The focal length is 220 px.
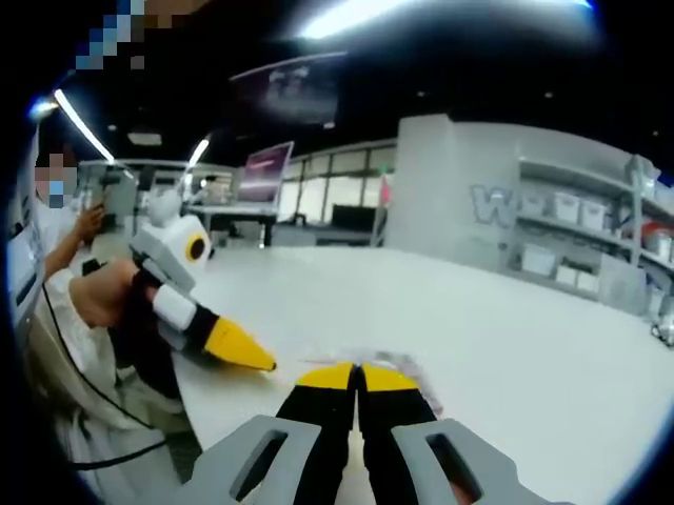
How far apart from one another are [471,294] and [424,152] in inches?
109.91

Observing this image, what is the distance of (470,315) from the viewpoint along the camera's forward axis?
0.364 metres

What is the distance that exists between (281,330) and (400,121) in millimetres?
3494

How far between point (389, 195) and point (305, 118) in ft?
8.280

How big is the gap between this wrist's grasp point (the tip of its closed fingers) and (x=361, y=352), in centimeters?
9.9

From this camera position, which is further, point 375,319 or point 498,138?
point 498,138

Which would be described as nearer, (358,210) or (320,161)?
(358,210)

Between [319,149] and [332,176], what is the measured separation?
32.70 inches

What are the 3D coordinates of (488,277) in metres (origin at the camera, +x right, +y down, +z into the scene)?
(0.594, 0.064, 0.843)

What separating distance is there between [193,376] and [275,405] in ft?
0.231

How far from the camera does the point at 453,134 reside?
8.033ft

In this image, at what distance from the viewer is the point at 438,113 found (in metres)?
2.479

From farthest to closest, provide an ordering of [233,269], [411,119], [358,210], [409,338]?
[358,210] > [411,119] > [233,269] > [409,338]

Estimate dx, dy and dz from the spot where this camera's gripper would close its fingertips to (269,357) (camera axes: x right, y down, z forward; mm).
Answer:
(-68, 10, 9)

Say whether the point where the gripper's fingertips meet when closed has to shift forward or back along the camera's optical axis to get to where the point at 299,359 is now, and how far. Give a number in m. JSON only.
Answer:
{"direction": "forward", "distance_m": 0.062}

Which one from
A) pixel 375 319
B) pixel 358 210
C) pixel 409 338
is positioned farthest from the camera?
pixel 358 210

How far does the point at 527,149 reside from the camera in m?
1.889

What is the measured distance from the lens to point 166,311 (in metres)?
0.108

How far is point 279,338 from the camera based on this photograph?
219 mm

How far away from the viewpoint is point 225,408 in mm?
107

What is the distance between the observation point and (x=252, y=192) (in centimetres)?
78.3

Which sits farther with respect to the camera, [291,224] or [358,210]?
[358,210]

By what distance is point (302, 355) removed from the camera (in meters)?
0.198

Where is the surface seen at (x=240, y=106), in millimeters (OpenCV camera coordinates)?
(-465, -654, 677)

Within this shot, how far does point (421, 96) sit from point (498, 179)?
1.453m

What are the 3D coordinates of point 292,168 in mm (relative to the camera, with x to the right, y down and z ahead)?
(-1538, -2430, 5269)

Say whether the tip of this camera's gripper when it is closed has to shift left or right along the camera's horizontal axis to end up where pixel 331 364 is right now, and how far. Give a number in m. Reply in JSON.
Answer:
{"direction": "left", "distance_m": 0.030}
